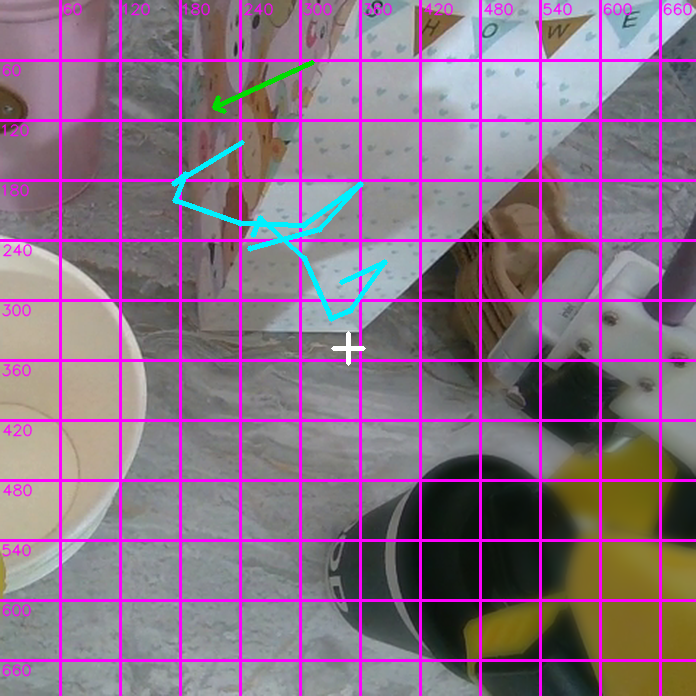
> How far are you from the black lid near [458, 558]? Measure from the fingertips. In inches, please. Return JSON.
{"estimate_in": 5.5}
